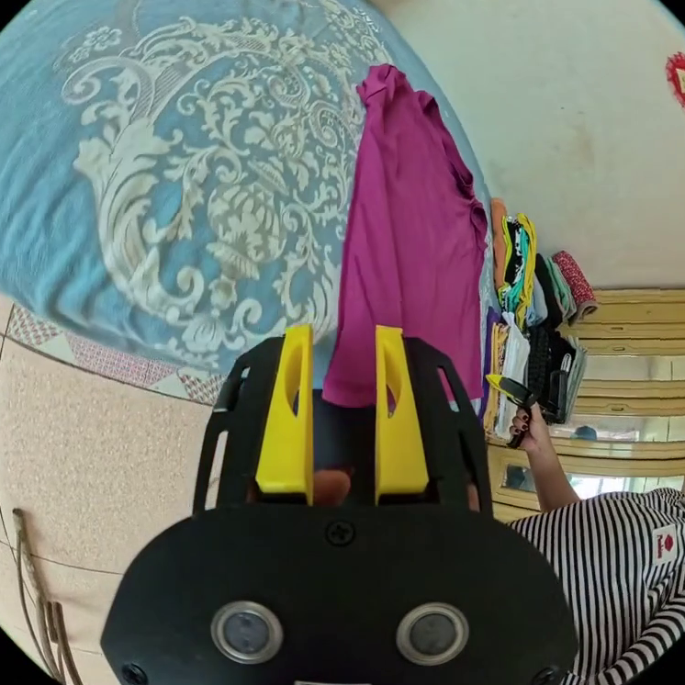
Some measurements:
- camera depth of the spot at x=529, y=309: 129.6 cm
- the spot at x=292, y=282 depth (from camera): 24.7 cm
- camera range to the spot at x=129, y=227: 13.5 cm
- the spot at x=505, y=493 or the spot at x=121, y=283 farther away: The spot at x=505, y=493
